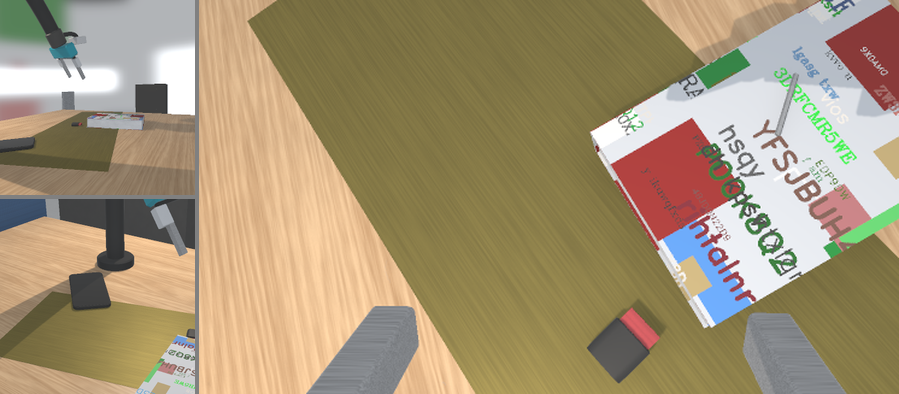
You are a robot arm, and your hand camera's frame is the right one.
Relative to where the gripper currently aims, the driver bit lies 112 millimetres to the right and 27 millimetres up.
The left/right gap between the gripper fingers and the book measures 119 millimetres to the right.
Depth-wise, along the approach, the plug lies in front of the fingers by 127 millimetres.
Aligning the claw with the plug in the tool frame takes 22 millimetres to the right and 99 millimetres down.
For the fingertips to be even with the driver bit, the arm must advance 173 millimetres.
